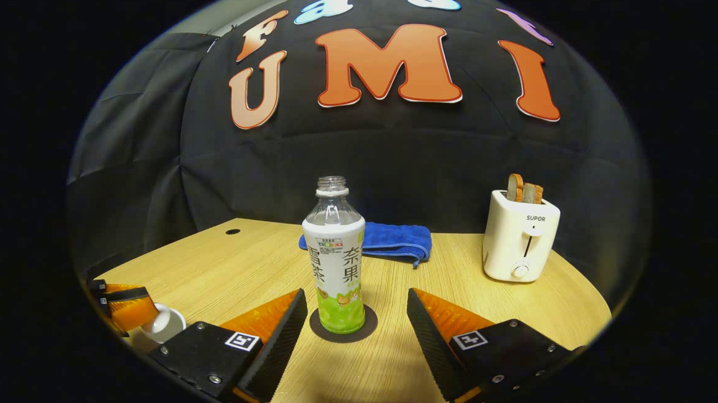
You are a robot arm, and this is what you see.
> please estimate depth for the folded blue cloth near column 391, row 240
Give it in m.
Around 0.395 m.
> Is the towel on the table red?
No, it's blue.
> Tell me the distance from the camera to the coaster near column 368, row 326. Give it in m.
Estimated at 0.203 m.
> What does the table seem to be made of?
It seems to be made of light wood.
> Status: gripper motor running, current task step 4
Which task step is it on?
Step 4.
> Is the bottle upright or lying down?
The bottle is standing upright.
> From the camera's point of view, is the white toaster near column 521, row 240 or the point at column 491, row 244 farther away?
The point at column 491, row 244 is farther.
> I'm trying to tell which is farther from the camera, the wooden table near column 236, row 265 or the point at column 275, row 171.
My answer is the point at column 275, row 171.
